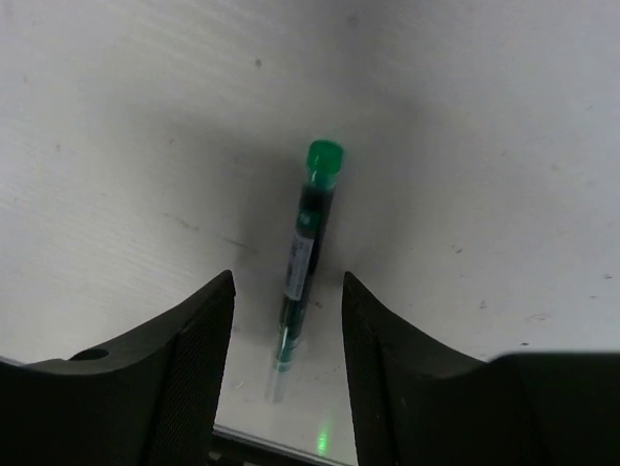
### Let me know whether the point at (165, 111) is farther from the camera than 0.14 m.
No

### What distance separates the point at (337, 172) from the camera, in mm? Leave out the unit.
111

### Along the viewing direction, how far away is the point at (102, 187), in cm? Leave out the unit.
13.1

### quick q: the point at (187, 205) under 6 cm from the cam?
No

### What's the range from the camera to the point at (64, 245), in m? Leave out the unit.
0.152

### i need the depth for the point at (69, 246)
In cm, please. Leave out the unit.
15.2

